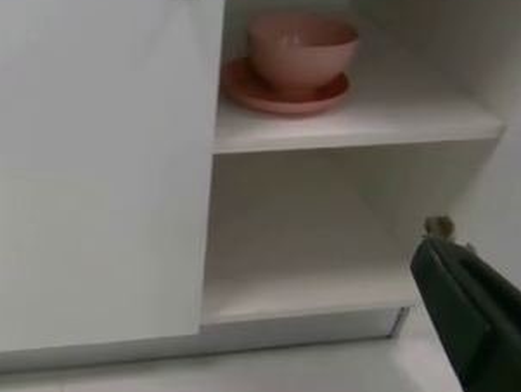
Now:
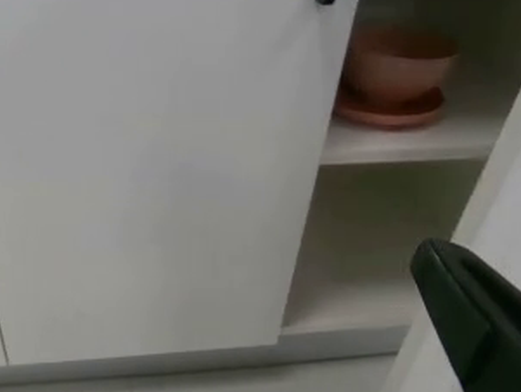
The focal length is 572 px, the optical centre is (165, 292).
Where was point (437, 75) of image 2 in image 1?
[341, 61]
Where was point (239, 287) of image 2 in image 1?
[150, 277]
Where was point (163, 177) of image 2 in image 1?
[54, 169]
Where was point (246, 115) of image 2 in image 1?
[129, 105]
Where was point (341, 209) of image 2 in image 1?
[278, 200]
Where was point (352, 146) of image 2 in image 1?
[249, 135]
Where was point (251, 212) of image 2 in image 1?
[150, 202]
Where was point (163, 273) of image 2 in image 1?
[70, 264]
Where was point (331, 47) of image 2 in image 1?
[204, 36]
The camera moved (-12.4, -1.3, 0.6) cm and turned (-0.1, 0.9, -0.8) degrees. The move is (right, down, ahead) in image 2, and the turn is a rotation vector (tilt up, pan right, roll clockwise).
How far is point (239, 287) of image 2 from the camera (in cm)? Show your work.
Same point in image 1: (150, 277)
Lens distortion: small
With the camera's turn undone = (150, 277) rotated by (0.1, -0.9, 0.8) degrees = (141, 276)
Shift in x = 141 - 239 = -98 px
Pixels from centre = 141 - 165 = -24 px
Depth = (focal length * move right - pixels from centre * move ahead) / shift = (572 * (-12.4) - (-24) * 0.6) / (-98) = (-7092.8 - (-14.4)) / (-98) = -7078.4 / (-98) = 72.2 cm
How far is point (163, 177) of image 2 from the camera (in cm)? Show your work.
Same point in image 1: (54, 169)
Lens distortion: small
With the camera's turn undone = (54, 169) rotated by (0.1, -0.9, 0.8) degrees = (46, 166)
Shift in x = 46 - 163 = -117 px
Pixels from centre = 46 - 165 = -119 px
Depth = (focal length * move right - pixels from centre * move ahead) / shift = (572 * (-12.4) - (-119) * 0.6) / (-117) = (-7092.8 - (-71.4)) / (-117) = -7021.4 / (-117) = 60.0 cm
